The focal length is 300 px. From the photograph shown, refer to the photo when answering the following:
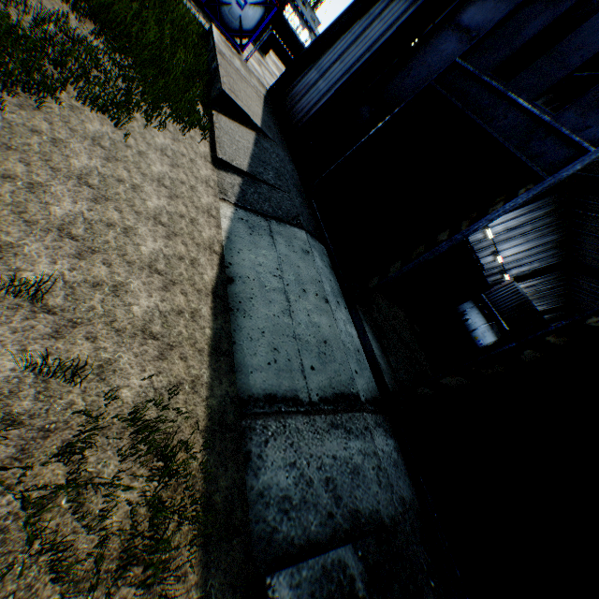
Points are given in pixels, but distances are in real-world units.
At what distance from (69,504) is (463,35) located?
510 inches

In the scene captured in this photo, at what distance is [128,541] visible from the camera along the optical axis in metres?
2.36

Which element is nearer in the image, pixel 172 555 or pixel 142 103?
pixel 172 555

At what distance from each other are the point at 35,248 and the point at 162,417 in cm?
211

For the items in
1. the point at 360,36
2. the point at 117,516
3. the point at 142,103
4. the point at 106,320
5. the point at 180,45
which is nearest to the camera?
the point at 117,516

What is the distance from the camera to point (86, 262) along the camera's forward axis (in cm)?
332

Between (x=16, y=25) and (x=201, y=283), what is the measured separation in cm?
416

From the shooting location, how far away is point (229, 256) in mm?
5527

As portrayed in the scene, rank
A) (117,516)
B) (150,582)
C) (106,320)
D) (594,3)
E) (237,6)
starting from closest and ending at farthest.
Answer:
1. (150,582)
2. (117,516)
3. (106,320)
4. (594,3)
5. (237,6)

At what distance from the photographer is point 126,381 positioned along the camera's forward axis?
2.98m

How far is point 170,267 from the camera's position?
427cm

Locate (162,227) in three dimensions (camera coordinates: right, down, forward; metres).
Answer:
(-2.09, -1.09, 4.57)

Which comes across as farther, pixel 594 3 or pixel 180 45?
pixel 180 45

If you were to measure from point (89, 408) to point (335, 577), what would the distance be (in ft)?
10.0

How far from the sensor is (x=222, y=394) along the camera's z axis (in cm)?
380

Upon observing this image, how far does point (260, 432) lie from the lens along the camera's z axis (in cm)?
384

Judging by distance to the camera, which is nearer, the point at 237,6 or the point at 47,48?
the point at 47,48

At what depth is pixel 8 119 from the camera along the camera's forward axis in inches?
138

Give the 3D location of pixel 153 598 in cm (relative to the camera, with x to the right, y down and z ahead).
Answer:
(-112, 229, 229)

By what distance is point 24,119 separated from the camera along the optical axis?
368 cm

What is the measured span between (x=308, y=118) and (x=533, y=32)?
6837 mm

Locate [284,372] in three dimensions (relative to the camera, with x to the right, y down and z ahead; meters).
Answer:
(-0.22, 1.12, 4.62)

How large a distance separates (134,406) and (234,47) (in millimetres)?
20669
